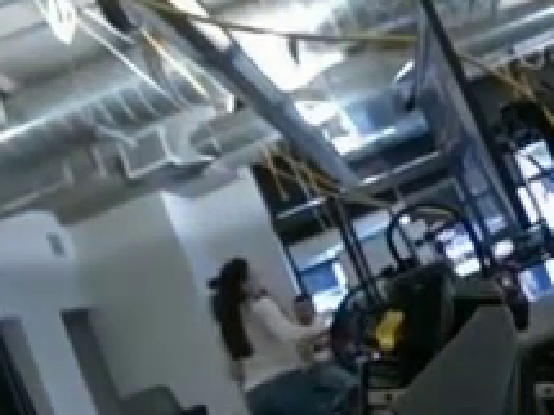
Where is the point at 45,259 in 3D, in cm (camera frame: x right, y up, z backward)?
(-138.7, -32.0, -569.2)

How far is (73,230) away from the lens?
580.3cm

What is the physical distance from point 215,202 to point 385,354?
5112 millimetres

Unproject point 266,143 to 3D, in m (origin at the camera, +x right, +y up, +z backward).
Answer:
(-0.037, 0.426, -5.696)

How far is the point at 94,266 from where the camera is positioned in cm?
571.4

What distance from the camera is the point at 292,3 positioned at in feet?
16.033

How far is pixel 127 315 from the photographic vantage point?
5576 mm

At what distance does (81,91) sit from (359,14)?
1639 millimetres

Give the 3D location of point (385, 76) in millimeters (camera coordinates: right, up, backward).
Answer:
(712, 851, -5407)

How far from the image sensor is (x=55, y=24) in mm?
4356

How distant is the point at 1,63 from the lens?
192.07 inches

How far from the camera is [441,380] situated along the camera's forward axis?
3.16 inches

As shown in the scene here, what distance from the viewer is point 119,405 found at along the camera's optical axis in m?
5.138

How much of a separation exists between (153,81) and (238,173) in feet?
3.236

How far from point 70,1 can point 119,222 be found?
71.80 inches

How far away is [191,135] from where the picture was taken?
5615 mm

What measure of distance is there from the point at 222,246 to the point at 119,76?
4.226ft
